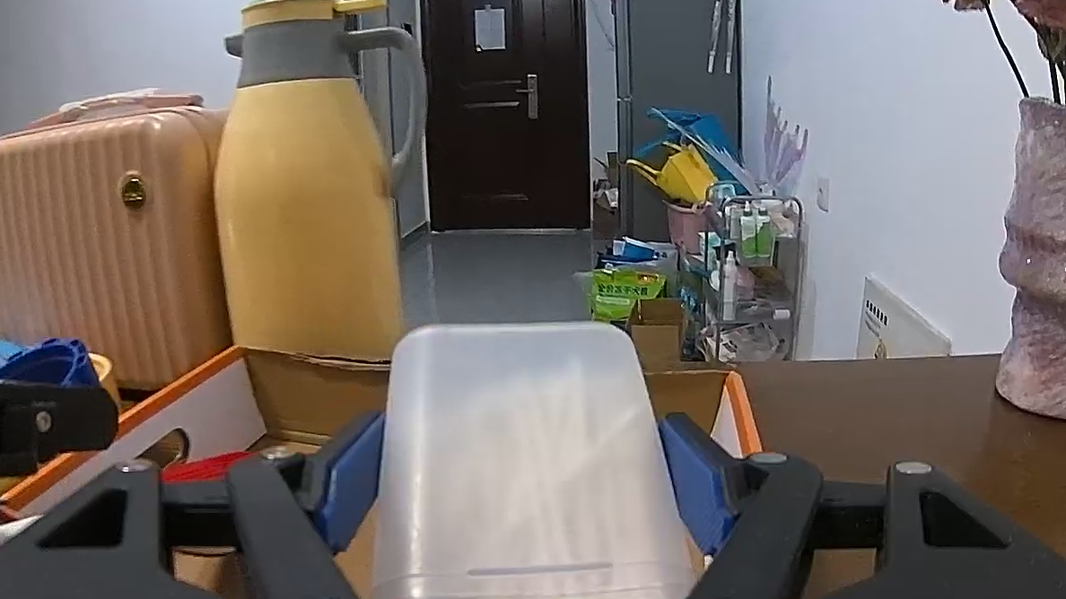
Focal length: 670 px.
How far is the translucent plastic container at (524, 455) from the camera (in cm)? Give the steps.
Real size: about 5.3 cm
Edges: (381, 477), (669, 471)
Apparent size = sqrt((669 - 381)^2 + (477 - 471)^2) = 288 px
Distance = focal length * real size / apparent size = 670 * 5.3 / 288 = 12.3 cm
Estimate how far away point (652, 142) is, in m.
2.85
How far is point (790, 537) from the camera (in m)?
0.07
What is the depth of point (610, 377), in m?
0.14
